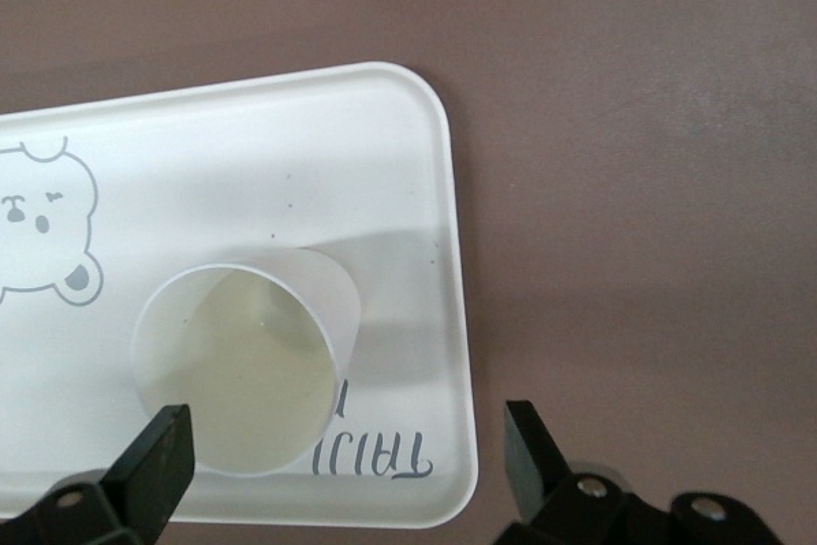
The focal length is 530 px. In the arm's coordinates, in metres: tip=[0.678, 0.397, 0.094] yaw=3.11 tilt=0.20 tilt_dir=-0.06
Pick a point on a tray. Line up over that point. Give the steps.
Tray: at (394, 163)
Where the gripper would land: (396, 323)
Gap right in the picture: about 0.001 m
Gap up in the picture: about 0.076 m
Picture right, in the arm's axes = (cos(yaw), sin(yaw)) = (cos(3.11), sin(3.11)) = (-1.000, 0.032)
Picture up, in the arm's axes = (-sin(yaw), cos(yaw)) = (-0.032, -1.000)
Move = gap right * picture right + gap up * picture up = 0.001 * (-1.000, 0.032) + 0.076 * (-0.032, -1.000) = (-0.003, -0.076) m
Target = tip + move = (0.678, 0.397) + (-0.003, -0.076) = (0.675, 0.321) m
Distance to move = sqrt((-0.003)^2 + (-0.076)^2) = 0.076 m
Already lined up (within 0.02 m)? 0.076 >= 0.02, so no
